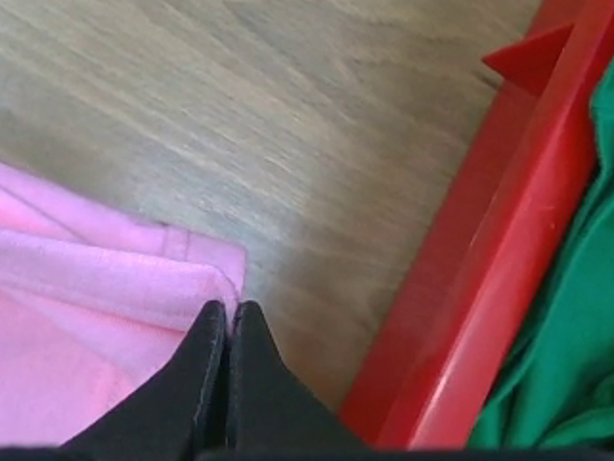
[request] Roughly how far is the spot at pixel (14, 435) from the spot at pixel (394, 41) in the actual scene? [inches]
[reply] 6.5 in
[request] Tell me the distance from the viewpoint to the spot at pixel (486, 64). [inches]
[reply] 9.4 in
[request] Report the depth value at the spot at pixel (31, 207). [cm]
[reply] 19.3 cm
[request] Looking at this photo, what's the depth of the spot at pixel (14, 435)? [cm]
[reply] 20.5 cm
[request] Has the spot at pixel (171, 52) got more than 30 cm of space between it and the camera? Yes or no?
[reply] no
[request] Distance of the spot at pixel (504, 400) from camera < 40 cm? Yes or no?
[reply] yes
